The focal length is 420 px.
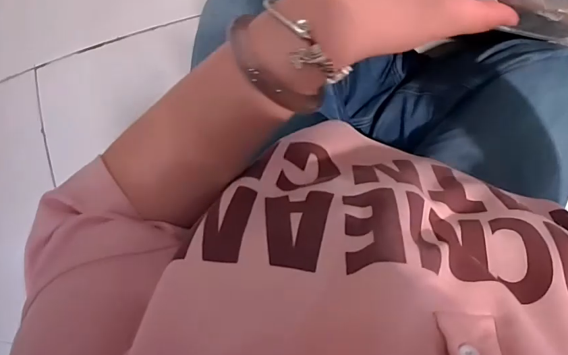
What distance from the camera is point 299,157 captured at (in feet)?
0.970

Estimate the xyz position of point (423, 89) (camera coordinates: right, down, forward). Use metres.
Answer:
(0.185, -0.118, 0.522)

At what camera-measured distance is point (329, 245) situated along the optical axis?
196 millimetres

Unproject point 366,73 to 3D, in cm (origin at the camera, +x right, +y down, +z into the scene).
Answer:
(10.6, -13.6, 52.1)

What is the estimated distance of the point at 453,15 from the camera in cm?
18.6

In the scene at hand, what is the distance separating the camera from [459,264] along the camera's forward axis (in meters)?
0.194

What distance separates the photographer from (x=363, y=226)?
206 mm

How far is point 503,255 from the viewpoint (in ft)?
0.666

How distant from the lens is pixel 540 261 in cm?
19.2

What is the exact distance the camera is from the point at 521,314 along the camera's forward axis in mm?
165

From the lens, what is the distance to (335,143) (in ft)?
1.119
